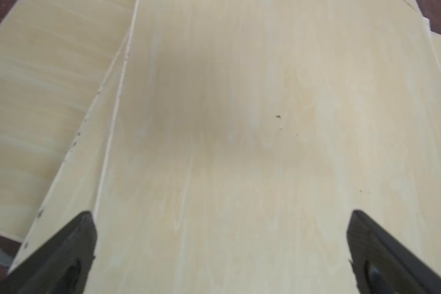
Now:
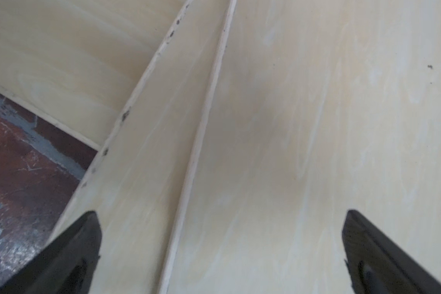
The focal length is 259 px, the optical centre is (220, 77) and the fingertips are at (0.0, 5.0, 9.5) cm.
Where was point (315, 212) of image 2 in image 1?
[192, 256]
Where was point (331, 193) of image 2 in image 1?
[204, 237]
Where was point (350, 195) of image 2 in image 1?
[220, 235]
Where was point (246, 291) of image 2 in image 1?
out of view
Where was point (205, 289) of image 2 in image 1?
out of view
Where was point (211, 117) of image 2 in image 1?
[102, 200]
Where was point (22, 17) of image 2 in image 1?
out of view
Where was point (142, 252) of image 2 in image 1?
out of view
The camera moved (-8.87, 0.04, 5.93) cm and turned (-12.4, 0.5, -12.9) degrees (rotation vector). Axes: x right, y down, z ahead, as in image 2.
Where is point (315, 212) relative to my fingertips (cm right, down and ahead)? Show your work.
Match in image 1: (192, 256)
Lens distortion: small
Without the rotation = (192, 256) rotated by (12.4, -0.5, 12.9) degrees = (164, 174)
Disparity in x = 164 - 315 = -151 px
Pixels from centre = 164 - 220 = -56 px
Depth = (focal length * move right - pixels from centre * move ahead) / disparity = (259 * (-8.87) - (-56) * 5.93) / (-151) = (-2297.33 - (-332.08)) / (-151) = -1965.25 / (-151) = 13.0 cm
Right of the camera ~ 4.8 cm
Down from the camera ~ 6.4 cm
From the fingertips = (right, down, depth) - fingertips = (4.8, 6.4, 13.0) - (0.0, 5.0, 9.5) = (4.8, 1.4, 3.5) cm
Is that point where the fingertips would close? no
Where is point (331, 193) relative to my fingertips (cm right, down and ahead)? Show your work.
Match in image 1: (204, 237)
Lens distortion: small
Without the rotation = (204, 237) rotated by (12.4, -0.5, 12.9) degrees = (177, 161)
Disparity in x = 177 - 331 = -154 px
Pixels from centre = 177 - 220 = -43 px
Depth = (focal length * move right - pixels from centre * move ahead) / disparity = (259 * (-8.87) - (-43) * 5.93) / (-154) = (-2297.33 - (-254.99)) / (-154) = -2042.34 / (-154) = 13.3 cm
Right of the camera ~ 5.7 cm
Down from the camera ~ 5.5 cm
From the fingertips = (right, down, depth) - fingertips = (5.7, 5.5, 13.3) - (0.0, 5.0, 9.5) = (5.7, 0.5, 3.8) cm
Is that point where the fingertips would close? no
